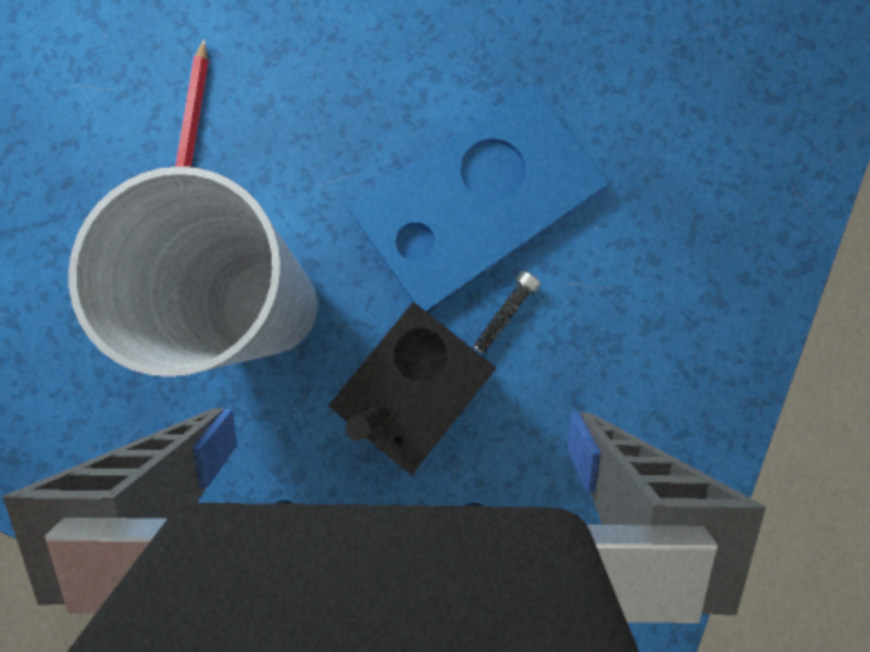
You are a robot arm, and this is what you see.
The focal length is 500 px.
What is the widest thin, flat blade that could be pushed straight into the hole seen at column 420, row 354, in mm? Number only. 26
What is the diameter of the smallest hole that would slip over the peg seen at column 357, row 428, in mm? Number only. 9
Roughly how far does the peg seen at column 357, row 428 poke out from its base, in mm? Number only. 63
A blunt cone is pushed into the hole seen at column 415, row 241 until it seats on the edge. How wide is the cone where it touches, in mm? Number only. 24
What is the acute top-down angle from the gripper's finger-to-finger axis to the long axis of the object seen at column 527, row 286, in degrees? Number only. 54
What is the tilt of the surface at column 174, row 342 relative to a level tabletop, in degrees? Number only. 83
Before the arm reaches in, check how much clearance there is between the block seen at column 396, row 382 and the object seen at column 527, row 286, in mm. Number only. 5
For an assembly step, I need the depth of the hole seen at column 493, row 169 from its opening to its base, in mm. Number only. 5
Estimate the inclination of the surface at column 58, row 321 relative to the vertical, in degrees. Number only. 90
